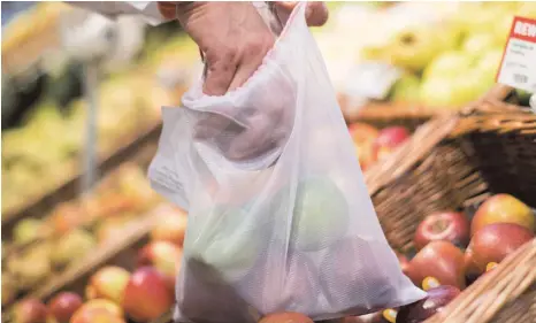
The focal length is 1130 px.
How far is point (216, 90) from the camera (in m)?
1.196
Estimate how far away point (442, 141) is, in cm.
148.1
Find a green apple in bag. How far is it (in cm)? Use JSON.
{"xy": [223, 241], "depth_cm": 118.0}
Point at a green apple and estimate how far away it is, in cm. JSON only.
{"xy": [319, 214], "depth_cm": 118.9}
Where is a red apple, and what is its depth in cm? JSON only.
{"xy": [438, 264], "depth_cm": 131.3}
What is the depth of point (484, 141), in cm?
146.7
